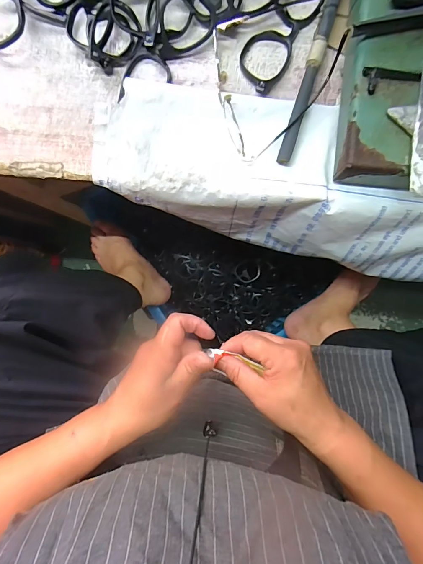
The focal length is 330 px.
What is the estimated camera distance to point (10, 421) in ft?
1.11

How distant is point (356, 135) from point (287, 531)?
0.30 meters

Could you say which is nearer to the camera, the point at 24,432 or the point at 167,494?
the point at 167,494

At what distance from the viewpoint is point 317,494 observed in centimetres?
23.8

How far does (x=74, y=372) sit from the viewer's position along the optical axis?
38.1cm

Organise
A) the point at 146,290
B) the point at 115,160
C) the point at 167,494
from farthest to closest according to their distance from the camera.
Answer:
the point at 146,290
the point at 115,160
the point at 167,494

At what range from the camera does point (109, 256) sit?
63.8 cm

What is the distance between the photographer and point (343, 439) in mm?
282

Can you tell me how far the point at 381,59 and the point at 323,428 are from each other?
0.32 metres

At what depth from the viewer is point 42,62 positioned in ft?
1.12

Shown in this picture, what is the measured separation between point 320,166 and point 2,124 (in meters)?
0.33

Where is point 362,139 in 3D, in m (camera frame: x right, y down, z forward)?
(0.130, -0.123, 0.284)

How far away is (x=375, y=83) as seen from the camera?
0.28 m

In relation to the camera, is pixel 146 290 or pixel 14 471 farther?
pixel 146 290

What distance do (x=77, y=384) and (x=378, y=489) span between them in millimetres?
311

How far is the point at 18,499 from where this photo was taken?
0.27m

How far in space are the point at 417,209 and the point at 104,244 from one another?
1.699ft

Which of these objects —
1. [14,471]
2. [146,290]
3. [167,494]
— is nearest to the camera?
[167,494]

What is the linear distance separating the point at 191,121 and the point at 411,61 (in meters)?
0.20

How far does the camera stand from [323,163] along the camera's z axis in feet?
1.06

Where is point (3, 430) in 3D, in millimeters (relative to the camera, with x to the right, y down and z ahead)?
(-210, 148, 336)

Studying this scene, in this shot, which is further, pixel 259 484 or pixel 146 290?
pixel 146 290

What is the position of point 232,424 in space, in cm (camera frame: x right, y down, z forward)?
(2.2, 15.5, 37.3)
